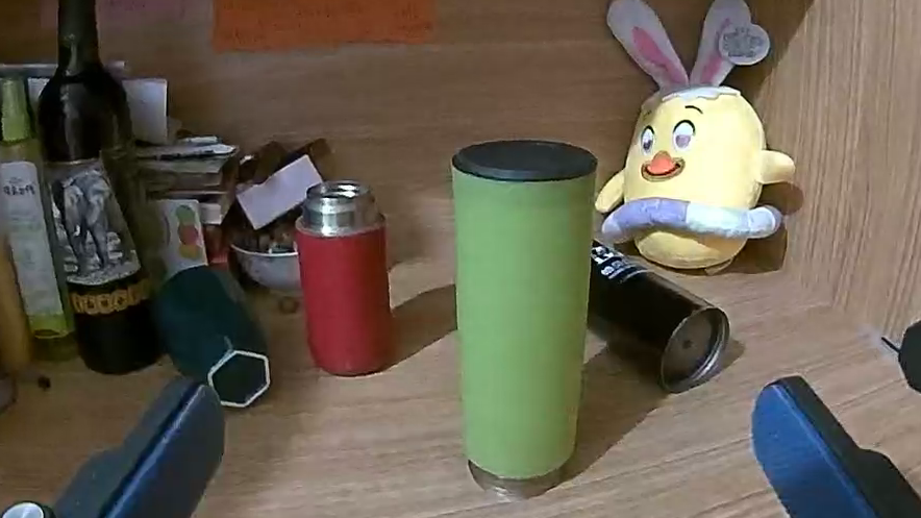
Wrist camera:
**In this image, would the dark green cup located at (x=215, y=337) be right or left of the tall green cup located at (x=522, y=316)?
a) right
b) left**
b

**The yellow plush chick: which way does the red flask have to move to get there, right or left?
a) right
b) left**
a

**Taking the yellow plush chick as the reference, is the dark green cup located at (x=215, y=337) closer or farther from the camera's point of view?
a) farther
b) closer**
b

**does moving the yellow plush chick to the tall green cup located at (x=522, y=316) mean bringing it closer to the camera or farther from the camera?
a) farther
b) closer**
b

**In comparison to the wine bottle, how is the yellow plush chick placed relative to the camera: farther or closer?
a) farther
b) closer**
a

